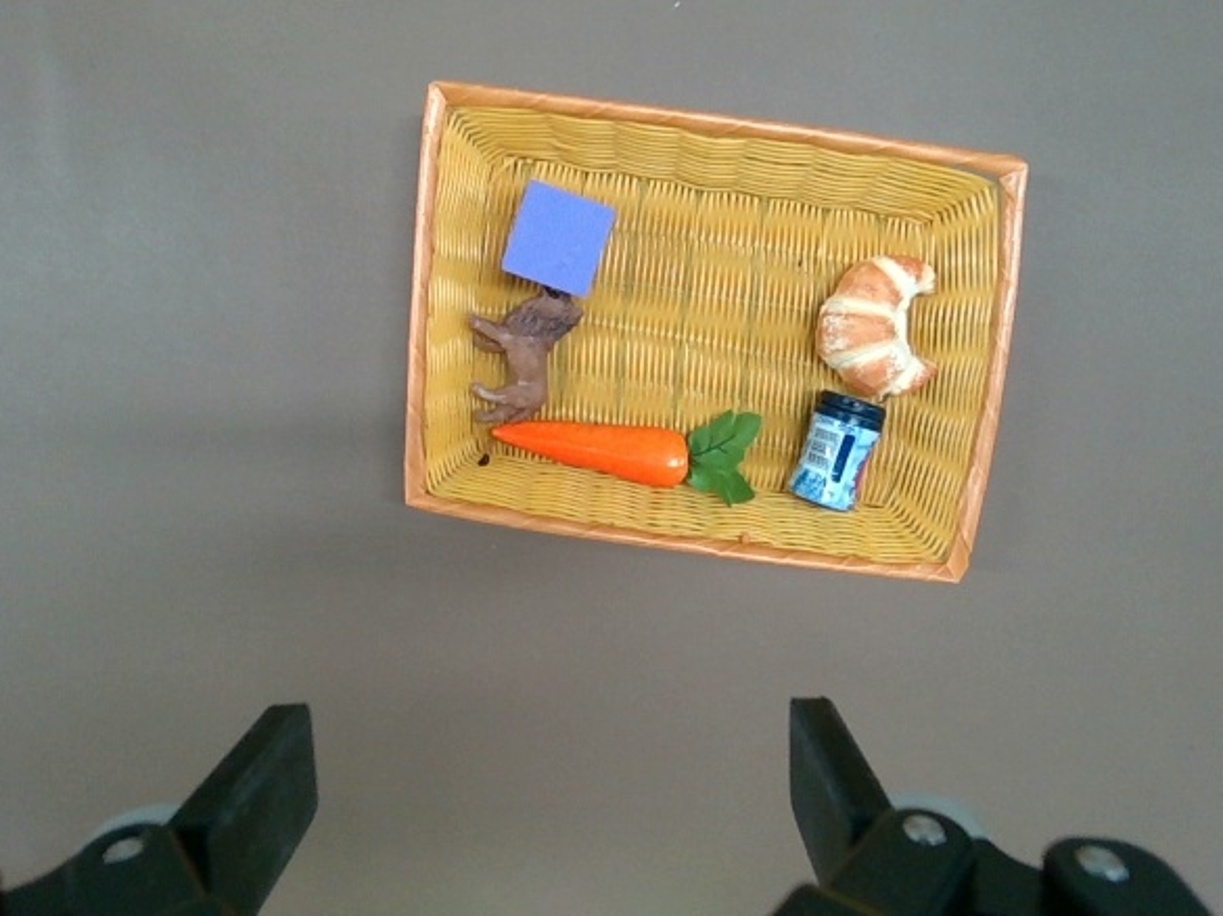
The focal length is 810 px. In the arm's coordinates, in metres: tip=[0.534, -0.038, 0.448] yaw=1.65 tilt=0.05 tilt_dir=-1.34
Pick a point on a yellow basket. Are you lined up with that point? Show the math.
Yellow basket: at (429, 312)
Where the gripper would land: (616, 426)
Offset right in the picture: about -0.122 m
Offset up in the picture: about 0.083 m
Picture right, in the arm's axes = (cos(yaw), sin(yaw)) = (cos(1.65), sin(1.65)) = (-0.079, 0.997)
Picture up, in the arm's axes = (-sin(yaw), cos(yaw)) = (-0.997, -0.079)
Move = offset right * picture right + offset up * picture up = -0.122 * (-0.079, 0.997) + 0.083 * (-0.997, -0.079) = (-0.073, -0.128) m
Goal = tip + move = (0.534, -0.038) + (-0.073, -0.128) = (0.461, -0.166) m
Length of the move = sqrt((-0.073)^2 + (-0.128)^2) = 0.147 m
Lined up (within 0.02 m)? 0.147 >= 0.02, so no
